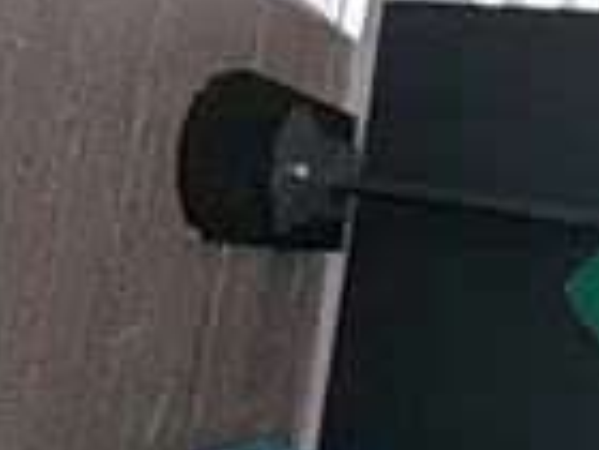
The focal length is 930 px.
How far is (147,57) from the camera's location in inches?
14.46

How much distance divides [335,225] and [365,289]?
4.5 cm

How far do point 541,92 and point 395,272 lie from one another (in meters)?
0.132

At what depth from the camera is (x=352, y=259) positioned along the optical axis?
55.1cm

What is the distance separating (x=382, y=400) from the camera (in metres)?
0.535

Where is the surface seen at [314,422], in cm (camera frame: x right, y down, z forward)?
(1.0, 11.6, 56.0)

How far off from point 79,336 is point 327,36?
226 millimetres

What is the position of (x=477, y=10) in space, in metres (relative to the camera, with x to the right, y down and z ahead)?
(0.105, -0.127, 0.534)

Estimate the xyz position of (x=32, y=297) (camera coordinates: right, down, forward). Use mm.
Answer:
(-93, 25, 331)

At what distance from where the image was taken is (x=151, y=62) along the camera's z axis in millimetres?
369

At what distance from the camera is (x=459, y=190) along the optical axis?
0.523 metres

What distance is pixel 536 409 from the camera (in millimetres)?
497

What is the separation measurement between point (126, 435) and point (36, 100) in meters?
0.151

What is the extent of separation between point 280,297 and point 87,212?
169 millimetres

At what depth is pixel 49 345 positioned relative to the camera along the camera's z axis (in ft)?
1.124

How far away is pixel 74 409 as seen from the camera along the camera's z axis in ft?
1.186

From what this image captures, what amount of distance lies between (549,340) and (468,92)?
148mm

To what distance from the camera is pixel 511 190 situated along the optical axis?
0.516 meters
